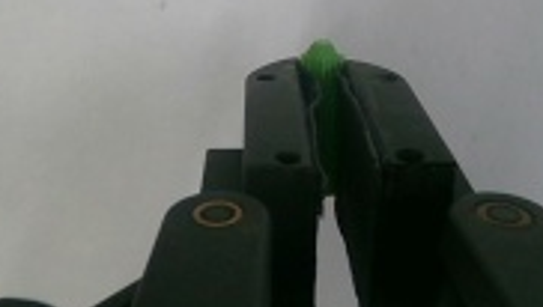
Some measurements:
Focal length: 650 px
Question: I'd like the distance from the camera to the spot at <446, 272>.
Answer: It's 3.2 inches away.

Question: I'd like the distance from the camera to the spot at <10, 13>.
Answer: It's 4.9 inches away.

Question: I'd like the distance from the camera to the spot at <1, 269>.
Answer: It's 5.7 inches away.

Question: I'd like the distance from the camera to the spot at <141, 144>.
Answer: It's 5.3 inches away.

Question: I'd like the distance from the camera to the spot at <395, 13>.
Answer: It's 5.0 inches away.

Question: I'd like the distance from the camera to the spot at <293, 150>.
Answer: It's 3.2 inches away.

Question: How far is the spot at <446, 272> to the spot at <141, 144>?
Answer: Close to 2.9 inches.

